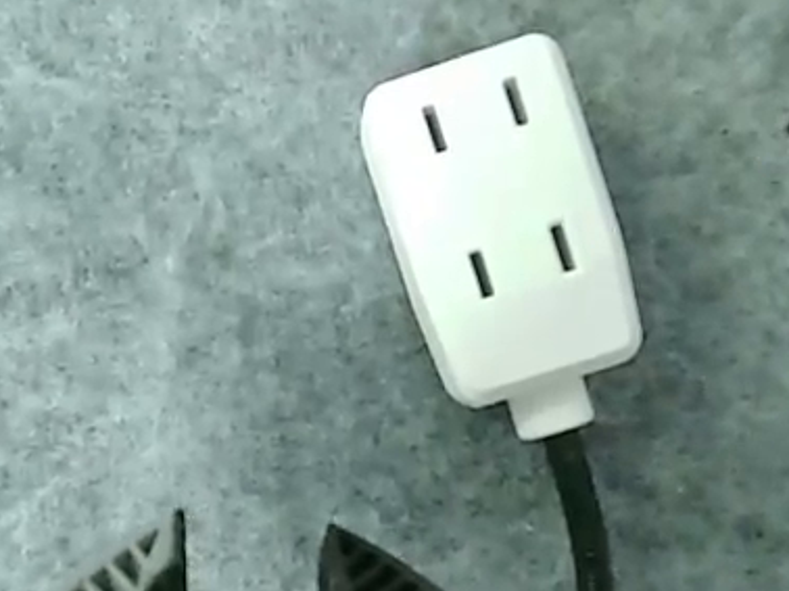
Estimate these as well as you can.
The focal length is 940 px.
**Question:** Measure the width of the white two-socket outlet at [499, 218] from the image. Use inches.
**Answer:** I'd put it at 1.1 inches.

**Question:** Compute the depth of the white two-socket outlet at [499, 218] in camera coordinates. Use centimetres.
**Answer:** It's 12.3 centimetres away.

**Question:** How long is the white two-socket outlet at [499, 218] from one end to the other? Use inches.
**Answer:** close to 2.0 inches

